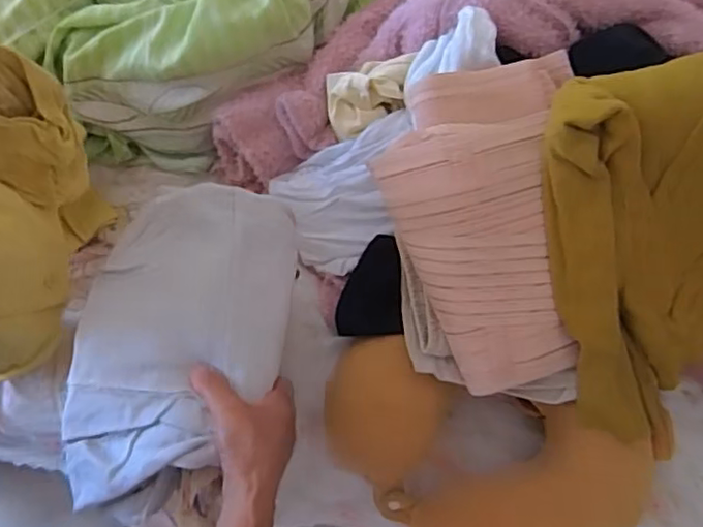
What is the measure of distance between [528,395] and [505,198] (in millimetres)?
182

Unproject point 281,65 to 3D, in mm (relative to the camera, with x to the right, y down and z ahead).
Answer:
(-76, -215, 706)

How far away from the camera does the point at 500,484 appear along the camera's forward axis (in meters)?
0.59

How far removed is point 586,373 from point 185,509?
1.143 ft

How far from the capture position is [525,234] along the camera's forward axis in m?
0.56

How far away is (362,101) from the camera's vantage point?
0.65 metres

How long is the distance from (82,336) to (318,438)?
245 mm

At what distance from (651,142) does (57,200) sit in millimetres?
535

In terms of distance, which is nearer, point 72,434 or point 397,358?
point 72,434

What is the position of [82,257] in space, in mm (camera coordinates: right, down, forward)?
(-302, -6, 728)

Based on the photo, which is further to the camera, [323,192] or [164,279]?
[323,192]

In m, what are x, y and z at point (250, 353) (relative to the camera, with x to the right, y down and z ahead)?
(-0.079, 0.071, 0.509)

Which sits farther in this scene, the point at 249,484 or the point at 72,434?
the point at 72,434

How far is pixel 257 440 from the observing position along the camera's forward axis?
46.4 centimetres

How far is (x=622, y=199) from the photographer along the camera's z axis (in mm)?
548

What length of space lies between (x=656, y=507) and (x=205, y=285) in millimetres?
477

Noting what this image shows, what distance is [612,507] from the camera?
1.804ft

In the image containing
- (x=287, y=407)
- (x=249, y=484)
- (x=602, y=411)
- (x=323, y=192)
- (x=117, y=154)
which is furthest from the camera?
(x=117, y=154)

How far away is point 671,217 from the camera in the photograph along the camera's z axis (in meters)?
0.57

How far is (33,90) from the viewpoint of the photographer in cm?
56.1

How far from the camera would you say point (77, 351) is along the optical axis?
0.54m

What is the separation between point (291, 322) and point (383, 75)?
0.28m

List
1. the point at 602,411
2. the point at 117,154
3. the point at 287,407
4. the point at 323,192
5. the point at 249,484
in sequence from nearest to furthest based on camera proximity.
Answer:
the point at 249,484
the point at 287,407
the point at 602,411
the point at 323,192
the point at 117,154
